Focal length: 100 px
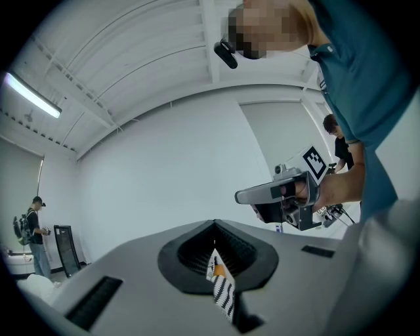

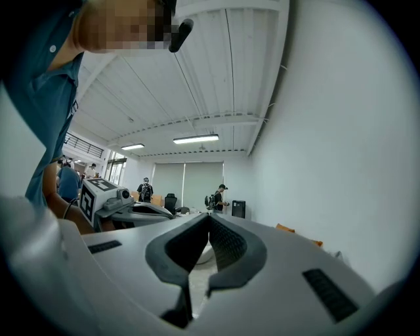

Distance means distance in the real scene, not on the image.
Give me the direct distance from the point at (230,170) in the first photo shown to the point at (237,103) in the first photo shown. approx. 96.6 centimetres
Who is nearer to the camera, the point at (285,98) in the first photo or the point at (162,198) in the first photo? the point at (162,198) in the first photo
